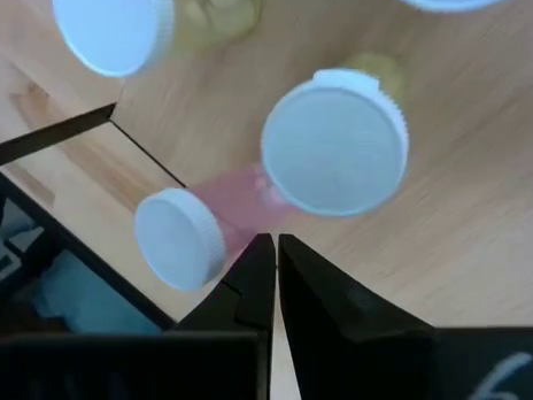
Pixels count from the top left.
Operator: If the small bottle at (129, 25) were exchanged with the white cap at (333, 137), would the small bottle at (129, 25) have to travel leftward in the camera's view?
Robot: no
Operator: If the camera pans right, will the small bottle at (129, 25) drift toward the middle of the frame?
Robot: no
